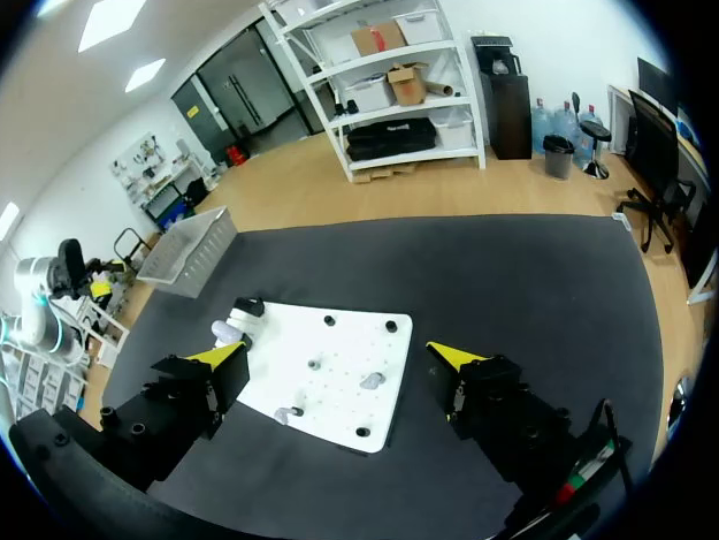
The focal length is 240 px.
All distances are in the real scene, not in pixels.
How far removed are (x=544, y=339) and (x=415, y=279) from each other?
7.19 inches

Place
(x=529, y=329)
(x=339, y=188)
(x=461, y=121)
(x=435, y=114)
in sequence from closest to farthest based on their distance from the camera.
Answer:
1. (x=529, y=329)
2. (x=461, y=121)
3. (x=435, y=114)
4. (x=339, y=188)

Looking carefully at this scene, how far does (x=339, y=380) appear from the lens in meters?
0.25

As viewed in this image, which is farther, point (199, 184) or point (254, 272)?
point (199, 184)

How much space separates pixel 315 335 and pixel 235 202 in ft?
10.22

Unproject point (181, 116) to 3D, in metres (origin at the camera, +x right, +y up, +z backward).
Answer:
(-3.526, 3.060, -3.154)

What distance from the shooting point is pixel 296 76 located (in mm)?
2722

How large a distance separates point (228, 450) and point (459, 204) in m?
1.63

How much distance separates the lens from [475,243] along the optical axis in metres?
0.31

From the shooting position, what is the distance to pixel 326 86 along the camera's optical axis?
2.74 m

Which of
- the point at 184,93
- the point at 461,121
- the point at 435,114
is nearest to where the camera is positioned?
the point at 461,121

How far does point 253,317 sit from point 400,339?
0.23m

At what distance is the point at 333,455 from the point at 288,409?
71 millimetres

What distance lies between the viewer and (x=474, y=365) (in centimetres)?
7.8

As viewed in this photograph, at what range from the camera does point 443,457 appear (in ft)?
0.56

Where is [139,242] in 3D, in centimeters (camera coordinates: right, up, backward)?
(-265.8, 31.2, -204.8)

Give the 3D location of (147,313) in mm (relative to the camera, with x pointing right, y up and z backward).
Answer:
(-623, -138, -511)

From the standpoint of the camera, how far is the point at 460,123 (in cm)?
141.2

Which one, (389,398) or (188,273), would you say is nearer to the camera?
(389,398)

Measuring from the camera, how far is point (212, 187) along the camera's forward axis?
382.5 cm

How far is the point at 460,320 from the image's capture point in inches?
10.09

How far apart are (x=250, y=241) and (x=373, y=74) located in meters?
1.86

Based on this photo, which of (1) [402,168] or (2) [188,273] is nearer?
(2) [188,273]
